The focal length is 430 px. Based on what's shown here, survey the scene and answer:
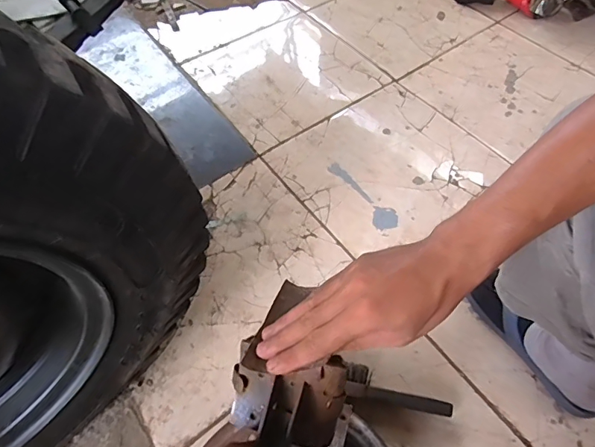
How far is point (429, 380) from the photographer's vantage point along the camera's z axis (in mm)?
666

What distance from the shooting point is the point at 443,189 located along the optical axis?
2.832ft

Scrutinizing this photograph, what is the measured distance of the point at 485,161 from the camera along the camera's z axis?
90.0 centimetres

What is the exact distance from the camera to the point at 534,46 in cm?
110.1

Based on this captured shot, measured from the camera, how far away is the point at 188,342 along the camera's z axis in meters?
0.774

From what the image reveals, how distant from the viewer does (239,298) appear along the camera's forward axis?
2.624 feet

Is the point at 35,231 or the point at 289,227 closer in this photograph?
the point at 35,231

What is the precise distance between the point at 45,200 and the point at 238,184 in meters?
0.600

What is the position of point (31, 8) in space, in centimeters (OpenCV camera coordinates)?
(-81.5, -67.4, 139.4)

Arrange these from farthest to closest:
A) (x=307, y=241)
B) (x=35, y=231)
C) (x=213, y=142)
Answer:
(x=213, y=142)
(x=307, y=241)
(x=35, y=231)

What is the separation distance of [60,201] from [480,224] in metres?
0.321

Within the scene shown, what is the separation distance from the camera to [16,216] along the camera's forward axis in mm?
340

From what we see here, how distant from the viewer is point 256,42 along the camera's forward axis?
1180mm

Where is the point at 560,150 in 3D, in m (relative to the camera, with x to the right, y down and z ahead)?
(0.196, -0.055, 0.298)

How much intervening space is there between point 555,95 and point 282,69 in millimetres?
696

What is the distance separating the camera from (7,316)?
0.512m

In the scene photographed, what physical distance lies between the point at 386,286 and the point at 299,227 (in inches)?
21.65

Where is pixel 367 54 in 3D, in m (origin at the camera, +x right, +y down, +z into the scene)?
(0.197, -0.470, 1.145)

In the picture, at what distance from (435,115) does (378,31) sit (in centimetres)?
36.3

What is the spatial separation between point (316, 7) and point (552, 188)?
119.9 centimetres

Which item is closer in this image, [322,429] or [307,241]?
[322,429]

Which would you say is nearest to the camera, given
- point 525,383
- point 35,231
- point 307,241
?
point 35,231

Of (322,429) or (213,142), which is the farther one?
(213,142)
